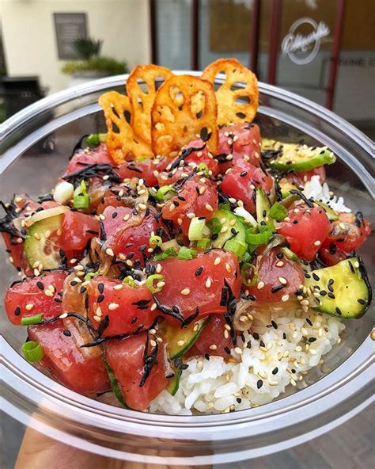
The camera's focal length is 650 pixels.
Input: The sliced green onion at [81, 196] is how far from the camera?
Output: ~31.0 cm.
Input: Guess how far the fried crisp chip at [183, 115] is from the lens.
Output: ~33.3 cm.
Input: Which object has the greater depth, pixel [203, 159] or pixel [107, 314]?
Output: Pixel [203, 159].
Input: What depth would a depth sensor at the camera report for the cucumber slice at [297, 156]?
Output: ~35.2 cm.
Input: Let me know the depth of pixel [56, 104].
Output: ~36.6 cm.
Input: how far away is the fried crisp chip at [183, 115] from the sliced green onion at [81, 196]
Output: ~6.9 cm.
